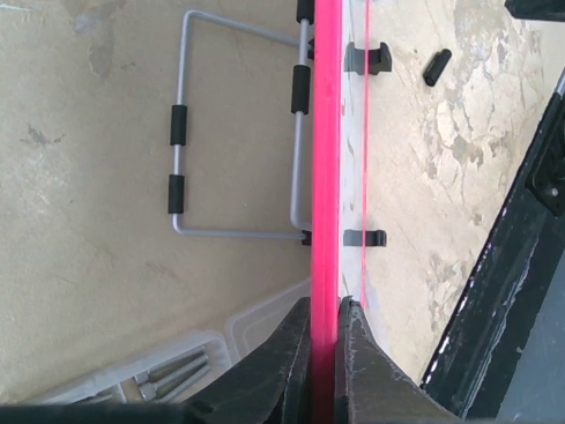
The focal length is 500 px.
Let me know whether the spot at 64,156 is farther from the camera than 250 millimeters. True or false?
True.

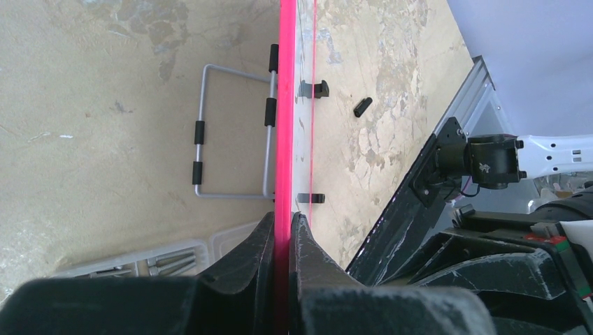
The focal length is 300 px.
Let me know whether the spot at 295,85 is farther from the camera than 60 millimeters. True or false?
True.

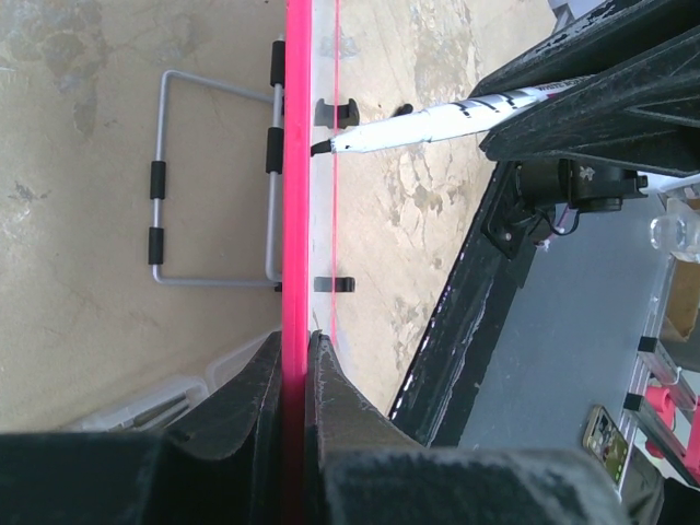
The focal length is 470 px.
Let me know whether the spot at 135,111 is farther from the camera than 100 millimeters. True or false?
True.

